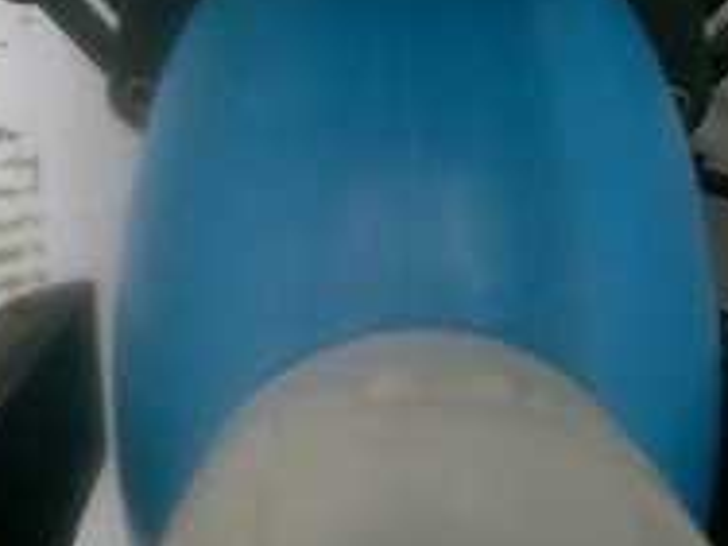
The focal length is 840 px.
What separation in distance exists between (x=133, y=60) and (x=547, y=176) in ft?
0.211

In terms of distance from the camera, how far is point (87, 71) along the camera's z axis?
306 millimetres

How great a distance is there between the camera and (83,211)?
0.311 m

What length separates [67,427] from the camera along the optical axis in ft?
0.283

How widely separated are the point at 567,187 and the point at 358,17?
0.082 ft

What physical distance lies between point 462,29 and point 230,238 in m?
0.028

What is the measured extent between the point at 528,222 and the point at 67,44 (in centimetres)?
27.7

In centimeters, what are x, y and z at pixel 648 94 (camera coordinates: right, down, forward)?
(2.5, -1.6, 8.0)

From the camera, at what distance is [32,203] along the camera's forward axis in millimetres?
311

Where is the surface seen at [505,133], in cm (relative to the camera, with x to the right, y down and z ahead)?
(1.1, -1.1, 7.2)

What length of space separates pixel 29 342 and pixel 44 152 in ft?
0.813

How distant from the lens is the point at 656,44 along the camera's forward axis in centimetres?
11.0

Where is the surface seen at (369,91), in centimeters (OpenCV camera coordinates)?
(0.0, -1.6, 7.5)

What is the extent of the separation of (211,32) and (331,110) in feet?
0.057

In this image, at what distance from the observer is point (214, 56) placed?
0.267ft

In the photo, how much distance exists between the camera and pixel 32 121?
0.308 metres

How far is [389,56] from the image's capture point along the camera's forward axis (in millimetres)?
77

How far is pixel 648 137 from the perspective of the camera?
0.077 meters
